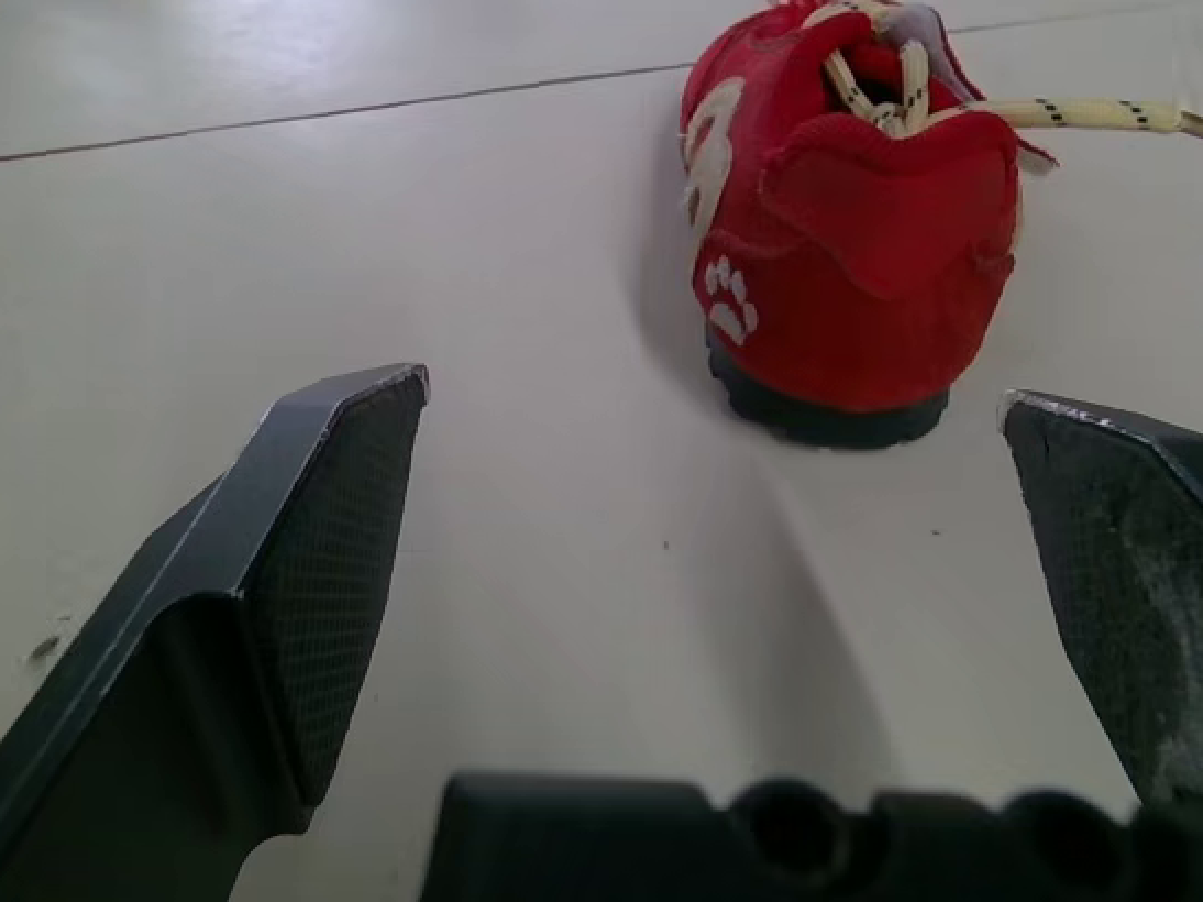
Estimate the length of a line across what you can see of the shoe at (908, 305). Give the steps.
True span ≈ 6.1 cm
Edges: (856, 444), (986, 103)
Span in the image = sqrt((986 - 856)^2 + (444 - 103)^2) = 365 px
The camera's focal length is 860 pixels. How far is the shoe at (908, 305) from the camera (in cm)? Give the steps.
Distance from the camera = focal length * true span / span in the image = 860 * 6.1 / 365 = 14.4 cm
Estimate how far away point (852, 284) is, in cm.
14.3
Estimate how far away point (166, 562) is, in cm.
6.1
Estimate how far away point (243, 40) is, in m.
0.296
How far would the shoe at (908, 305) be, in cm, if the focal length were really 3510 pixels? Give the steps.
Distance from the camera = focal length * true span / span in the image = 3510 * 6.1 / 365 = 58.7 cm
